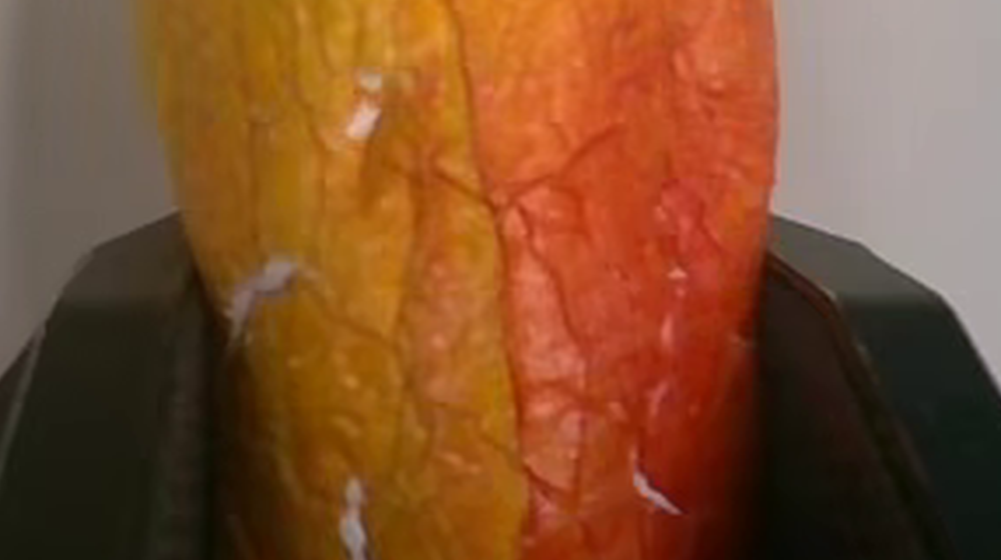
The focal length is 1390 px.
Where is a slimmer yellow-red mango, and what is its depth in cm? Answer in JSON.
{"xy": [463, 54], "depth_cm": 6.7}
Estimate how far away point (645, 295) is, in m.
0.068
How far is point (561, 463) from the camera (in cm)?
6.5
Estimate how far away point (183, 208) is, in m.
0.075
